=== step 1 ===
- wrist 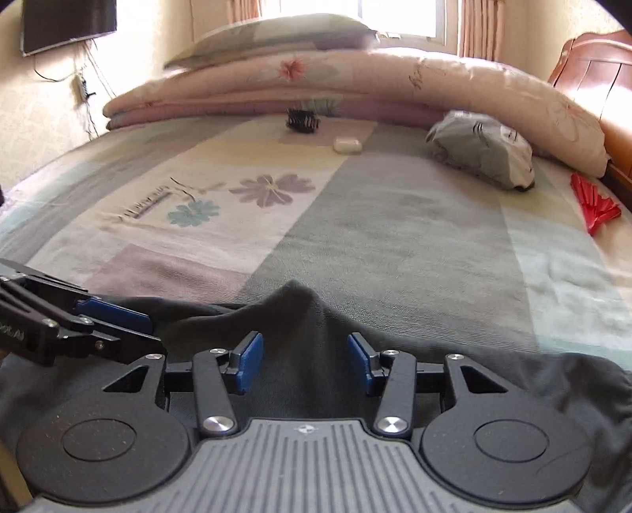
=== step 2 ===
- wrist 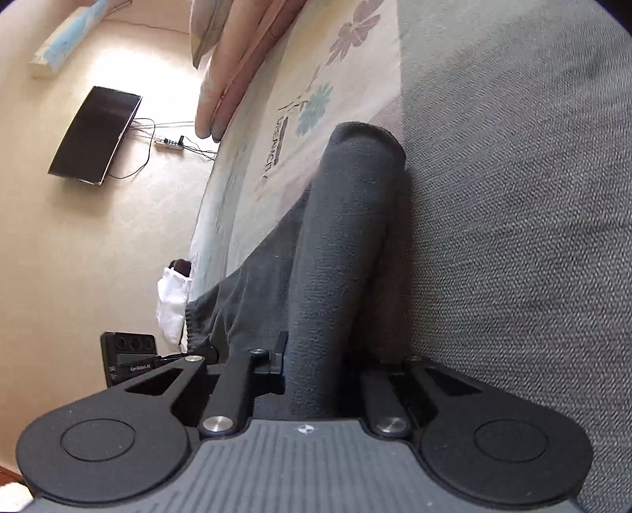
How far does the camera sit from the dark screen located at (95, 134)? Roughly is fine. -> 55 in
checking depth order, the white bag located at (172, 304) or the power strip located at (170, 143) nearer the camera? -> The white bag
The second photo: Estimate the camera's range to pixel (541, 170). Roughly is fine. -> 3 in
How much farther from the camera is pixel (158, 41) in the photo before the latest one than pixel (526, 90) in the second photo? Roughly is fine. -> 58 in
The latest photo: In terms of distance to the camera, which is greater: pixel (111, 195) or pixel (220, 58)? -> Pixel (111, 195)
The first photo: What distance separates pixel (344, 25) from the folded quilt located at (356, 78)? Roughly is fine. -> 8 in
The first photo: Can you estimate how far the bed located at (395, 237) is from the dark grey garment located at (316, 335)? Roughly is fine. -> 6 in
